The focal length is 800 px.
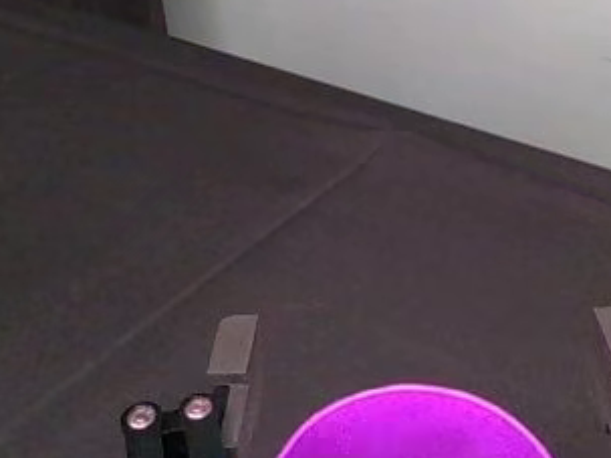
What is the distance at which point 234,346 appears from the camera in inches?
6.89

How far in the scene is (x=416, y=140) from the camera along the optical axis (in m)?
0.48

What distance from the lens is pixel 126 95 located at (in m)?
0.55

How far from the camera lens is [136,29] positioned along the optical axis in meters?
0.66

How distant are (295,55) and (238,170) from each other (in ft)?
1.67

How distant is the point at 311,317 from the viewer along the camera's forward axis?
1.173 ft

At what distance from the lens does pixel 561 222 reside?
15.81 inches

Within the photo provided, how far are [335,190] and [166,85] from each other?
0.18 metres

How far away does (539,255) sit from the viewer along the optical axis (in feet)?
1.25

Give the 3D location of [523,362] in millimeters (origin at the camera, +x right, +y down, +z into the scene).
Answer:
(89, 54, 326)

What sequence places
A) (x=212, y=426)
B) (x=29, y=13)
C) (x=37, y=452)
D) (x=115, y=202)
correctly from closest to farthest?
(x=212, y=426), (x=37, y=452), (x=115, y=202), (x=29, y=13)

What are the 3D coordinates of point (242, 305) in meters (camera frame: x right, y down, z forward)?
(-0.027, 0.034, 0.367)

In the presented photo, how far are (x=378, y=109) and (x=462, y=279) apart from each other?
0.575ft

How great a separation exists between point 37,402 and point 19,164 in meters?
0.20

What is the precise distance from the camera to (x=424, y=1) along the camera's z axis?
777mm

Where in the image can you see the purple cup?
(412,456)

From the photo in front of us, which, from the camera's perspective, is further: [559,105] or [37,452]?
[559,105]

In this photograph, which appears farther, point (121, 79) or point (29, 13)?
point (29, 13)
